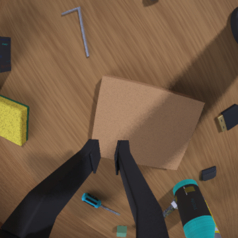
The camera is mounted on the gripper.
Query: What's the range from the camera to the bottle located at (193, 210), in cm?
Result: 20.8 cm from the camera.
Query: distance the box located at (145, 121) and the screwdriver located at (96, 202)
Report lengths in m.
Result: Somewhere around 0.215 m.
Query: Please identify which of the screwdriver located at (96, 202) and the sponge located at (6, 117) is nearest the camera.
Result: The sponge is nearer the lens.
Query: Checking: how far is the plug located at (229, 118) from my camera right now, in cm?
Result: Around 21.8 cm.
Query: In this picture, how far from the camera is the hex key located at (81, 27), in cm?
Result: Roughly 19.3 cm from the viewpoint.
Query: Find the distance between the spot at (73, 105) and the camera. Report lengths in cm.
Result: Roughly 24.2 cm from the viewpoint.
